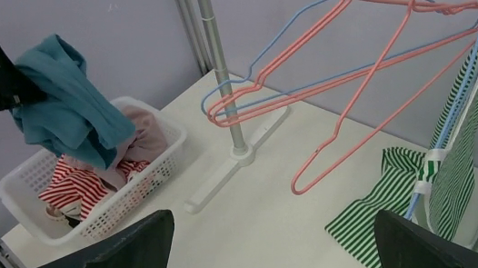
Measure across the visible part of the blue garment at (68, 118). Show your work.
Actual size ≈ 22.1 cm
Edge pixels: (21, 56), (105, 168)
Apparent size = sqrt((105 - 21)^2 + (168 - 56)^2) = 140 px
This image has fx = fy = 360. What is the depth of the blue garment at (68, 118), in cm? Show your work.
Distance from the camera = focal length * actual size / apparent size = 360 * 22.1 / 140 = 56.8 cm
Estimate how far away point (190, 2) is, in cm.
94.0
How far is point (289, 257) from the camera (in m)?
0.664
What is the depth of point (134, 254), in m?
0.108
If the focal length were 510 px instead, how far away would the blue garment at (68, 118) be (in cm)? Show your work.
Distance from the camera = focal length * actual size / apparent size = 510 * 22.1 / 140 = 80.5 cm
